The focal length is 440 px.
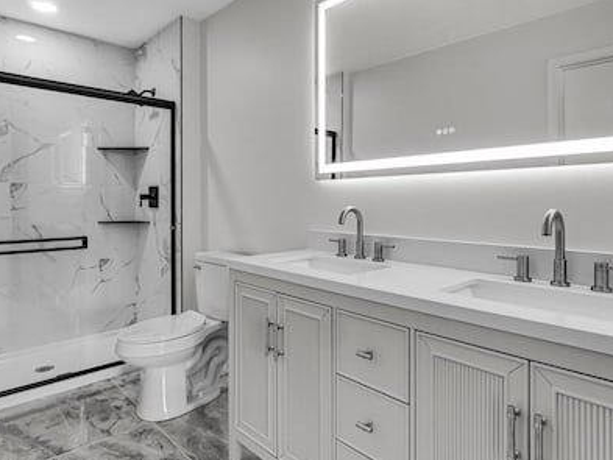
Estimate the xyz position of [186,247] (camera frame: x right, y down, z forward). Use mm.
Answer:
(-837, 111, 3044)

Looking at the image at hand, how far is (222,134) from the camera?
2.87 m

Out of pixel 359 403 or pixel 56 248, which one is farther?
pixel 56 248

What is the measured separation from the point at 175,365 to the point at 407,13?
80.8 inches

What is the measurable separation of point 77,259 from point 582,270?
3161 millimetres

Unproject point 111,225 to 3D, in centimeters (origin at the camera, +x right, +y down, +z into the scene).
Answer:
(-148, -4, 330)

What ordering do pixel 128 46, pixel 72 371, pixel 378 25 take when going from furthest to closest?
pixel 128 46
pixel 72 371
pixel 378 25

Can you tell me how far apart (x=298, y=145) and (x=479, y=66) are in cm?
100

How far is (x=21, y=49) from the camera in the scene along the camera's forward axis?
301 cm

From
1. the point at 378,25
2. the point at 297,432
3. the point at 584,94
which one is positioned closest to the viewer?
the point at 584,94

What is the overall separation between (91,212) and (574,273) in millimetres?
3058

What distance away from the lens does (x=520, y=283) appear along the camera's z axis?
1.37 metres

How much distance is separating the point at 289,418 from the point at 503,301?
32.9 inches

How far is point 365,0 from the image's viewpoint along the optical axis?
196 cm

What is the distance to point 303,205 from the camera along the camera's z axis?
2277 mm

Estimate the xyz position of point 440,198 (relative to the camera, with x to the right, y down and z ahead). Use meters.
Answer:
(0.52, -0.13, 1.70)

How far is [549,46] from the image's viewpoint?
138 cm

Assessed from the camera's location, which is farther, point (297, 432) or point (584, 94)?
point (297, 432)

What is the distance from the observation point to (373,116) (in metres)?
1.95

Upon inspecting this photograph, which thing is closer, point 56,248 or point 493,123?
point 493,123

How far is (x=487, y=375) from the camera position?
103 centimetres

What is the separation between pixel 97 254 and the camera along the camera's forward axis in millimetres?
3297

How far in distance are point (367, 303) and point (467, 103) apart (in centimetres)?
87
